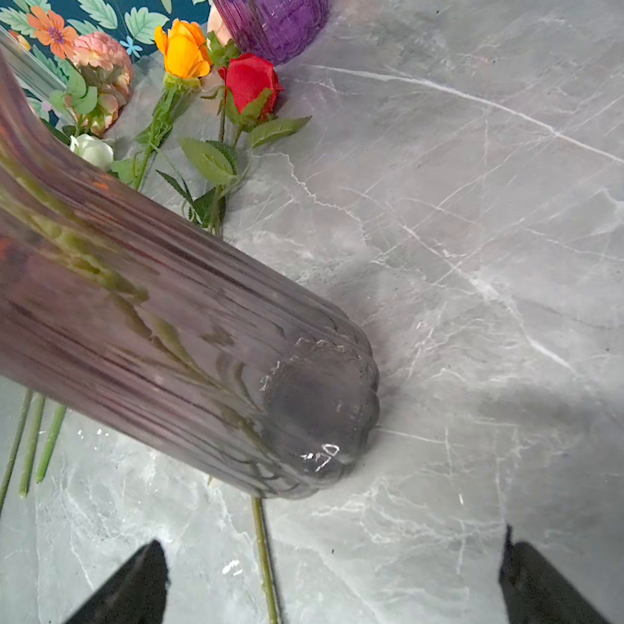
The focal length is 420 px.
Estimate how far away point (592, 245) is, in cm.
20.9
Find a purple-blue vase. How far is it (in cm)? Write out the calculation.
Pixel: (268, 0)
Opposite edges: (220, 14), (327, 14)
Size in pixels = 327 - 220 = 107 px
Actual size ≈ 10.4 cm
Depth = focal length × actual size / size in pixels = 420 × 10.4 / 107 = 40.8 cm
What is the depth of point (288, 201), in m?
0.340
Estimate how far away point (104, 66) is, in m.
0.566
